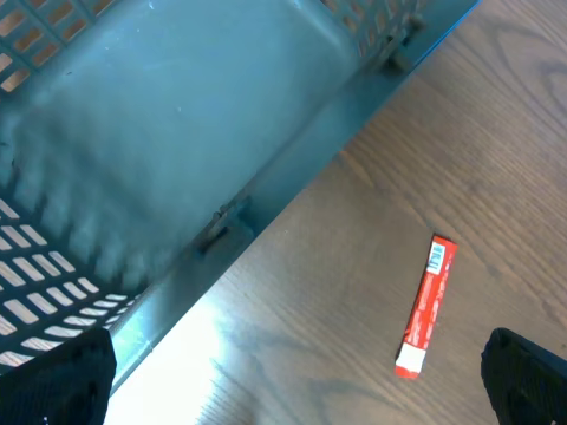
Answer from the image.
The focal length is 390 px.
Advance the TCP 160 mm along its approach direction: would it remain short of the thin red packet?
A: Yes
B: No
A
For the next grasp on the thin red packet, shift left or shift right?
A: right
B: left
A
